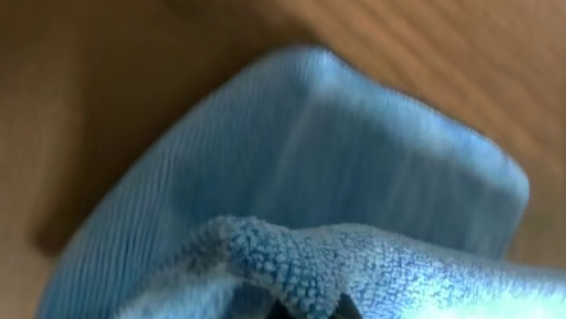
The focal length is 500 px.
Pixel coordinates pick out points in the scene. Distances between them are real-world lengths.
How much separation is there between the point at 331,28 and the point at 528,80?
0.201 m

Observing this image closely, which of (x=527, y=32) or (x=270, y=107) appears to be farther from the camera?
(x=527, y=32)

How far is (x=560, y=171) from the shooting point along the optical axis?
41.0 centimetres

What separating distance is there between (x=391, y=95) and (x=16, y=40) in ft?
0.543

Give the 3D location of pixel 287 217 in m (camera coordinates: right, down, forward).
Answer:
(0.002, 0.024, 0.210)

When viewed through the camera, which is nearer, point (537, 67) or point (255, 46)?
point (255, 46)

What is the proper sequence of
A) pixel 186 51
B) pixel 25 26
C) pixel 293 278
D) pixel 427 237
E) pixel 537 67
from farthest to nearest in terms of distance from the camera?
pixel 537 67 > pixel 427 237 > pixel 186 51 > pixel 25 26 > pixel 293 278

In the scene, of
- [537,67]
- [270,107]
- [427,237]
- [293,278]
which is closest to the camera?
[293,278]

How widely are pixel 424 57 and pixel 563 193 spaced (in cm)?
24.6

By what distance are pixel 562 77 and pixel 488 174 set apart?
0.128 m

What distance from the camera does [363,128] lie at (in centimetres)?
23.7

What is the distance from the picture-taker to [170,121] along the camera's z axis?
179mm

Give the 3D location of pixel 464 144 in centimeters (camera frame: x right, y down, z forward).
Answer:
(11.1, -0.9, 29.6)

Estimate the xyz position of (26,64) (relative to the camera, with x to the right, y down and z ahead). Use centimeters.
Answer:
(-7.5, -2.8, 14.7)

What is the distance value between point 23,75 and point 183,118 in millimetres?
53

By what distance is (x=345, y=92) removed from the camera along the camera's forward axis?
0.224 metres

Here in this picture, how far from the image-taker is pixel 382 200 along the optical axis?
9.94 inches

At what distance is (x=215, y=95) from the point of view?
18.7cm

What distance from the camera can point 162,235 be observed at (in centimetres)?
17.0

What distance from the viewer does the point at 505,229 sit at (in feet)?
1.153

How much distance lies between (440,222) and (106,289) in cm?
19.8

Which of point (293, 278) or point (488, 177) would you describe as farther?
point (488, 177)

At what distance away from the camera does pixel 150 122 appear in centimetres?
17.5
